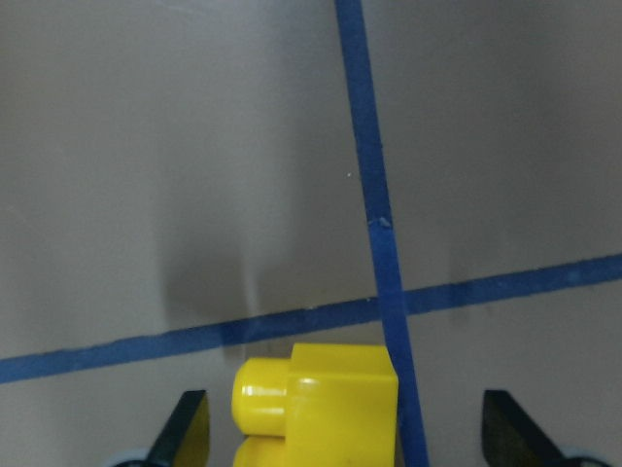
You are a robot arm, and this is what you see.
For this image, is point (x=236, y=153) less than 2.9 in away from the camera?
No.
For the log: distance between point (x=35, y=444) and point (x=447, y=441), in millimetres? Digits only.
175
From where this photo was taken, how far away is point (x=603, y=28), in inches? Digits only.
6.8
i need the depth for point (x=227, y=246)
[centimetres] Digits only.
18.3
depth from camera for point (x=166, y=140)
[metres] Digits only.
0.178
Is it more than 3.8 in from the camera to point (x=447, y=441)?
Yes.
